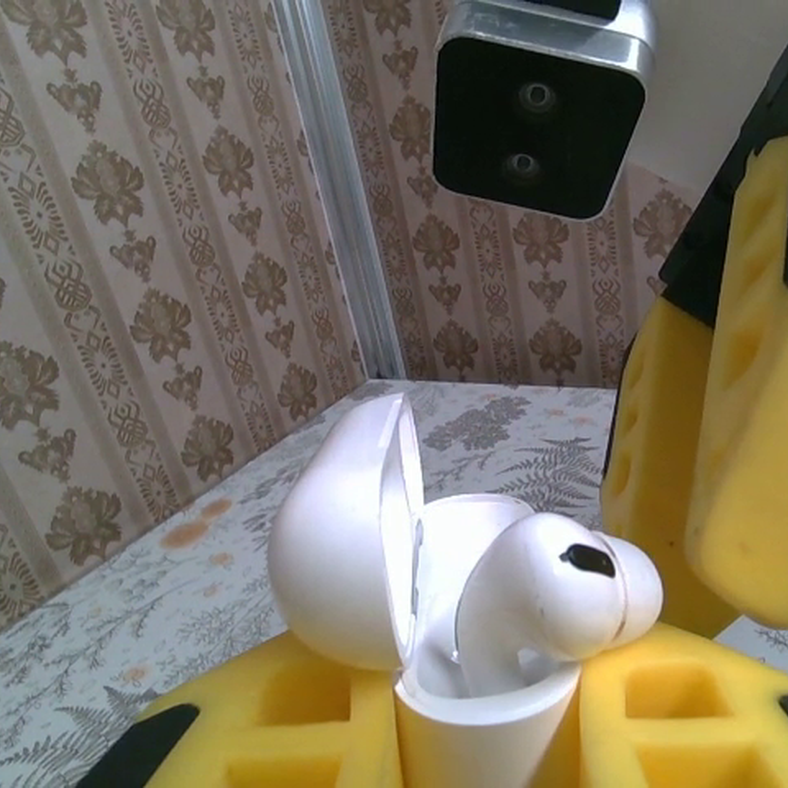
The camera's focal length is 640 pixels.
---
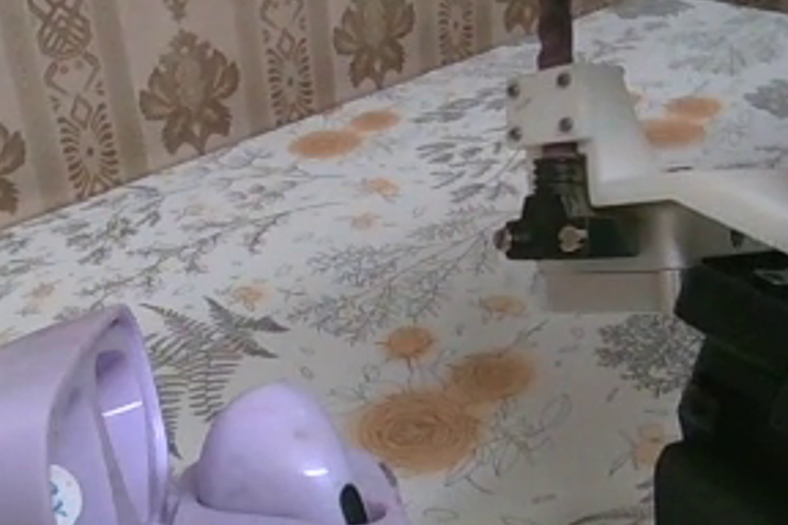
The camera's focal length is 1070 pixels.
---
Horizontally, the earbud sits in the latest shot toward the left.
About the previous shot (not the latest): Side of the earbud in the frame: right.
